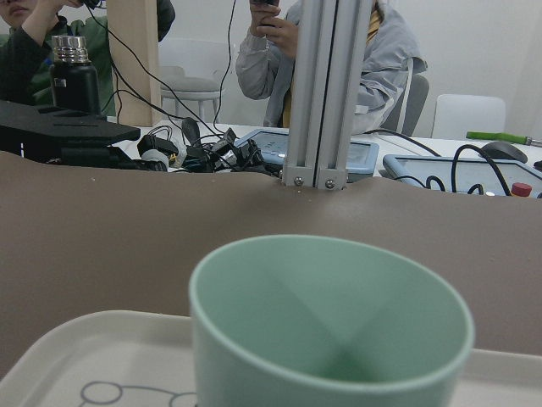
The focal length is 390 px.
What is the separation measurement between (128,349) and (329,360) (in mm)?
105

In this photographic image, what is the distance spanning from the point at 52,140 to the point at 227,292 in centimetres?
41.2

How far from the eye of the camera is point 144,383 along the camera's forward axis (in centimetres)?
18.4

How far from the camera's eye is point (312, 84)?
38.3 cm

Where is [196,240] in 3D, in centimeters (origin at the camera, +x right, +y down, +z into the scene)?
(-5.9, 2.8, 31.1)

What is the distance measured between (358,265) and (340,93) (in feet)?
0.883

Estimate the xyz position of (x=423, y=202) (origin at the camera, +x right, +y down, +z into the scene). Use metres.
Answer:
(0.160, -0.003, 0.412)

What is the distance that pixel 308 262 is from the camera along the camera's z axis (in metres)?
0.159

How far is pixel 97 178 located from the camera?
414 mm

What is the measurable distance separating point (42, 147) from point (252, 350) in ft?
1.410

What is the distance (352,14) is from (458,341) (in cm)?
31.8

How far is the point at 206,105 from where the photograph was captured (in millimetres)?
2035

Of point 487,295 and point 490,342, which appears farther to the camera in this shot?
point 487,295

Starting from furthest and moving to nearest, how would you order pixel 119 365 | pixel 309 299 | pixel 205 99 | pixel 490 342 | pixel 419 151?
1. pixel 205 99
2. pixel 419 151
3. pixel 490 342
4. pixel 119 365
5. pixel 309 299

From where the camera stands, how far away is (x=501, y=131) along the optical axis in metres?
1.823

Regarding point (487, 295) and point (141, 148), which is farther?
point (141, 148)

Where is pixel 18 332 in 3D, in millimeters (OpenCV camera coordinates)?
(-136, 69, 211)

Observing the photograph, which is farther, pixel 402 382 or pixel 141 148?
pixel 141 148

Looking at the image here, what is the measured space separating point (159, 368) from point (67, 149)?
0.357 meters

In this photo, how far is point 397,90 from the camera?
1077 millimetres

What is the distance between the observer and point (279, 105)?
1310 mm

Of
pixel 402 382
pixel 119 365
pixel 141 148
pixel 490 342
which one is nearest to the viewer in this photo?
pixel 402 382

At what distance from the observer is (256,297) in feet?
0.506
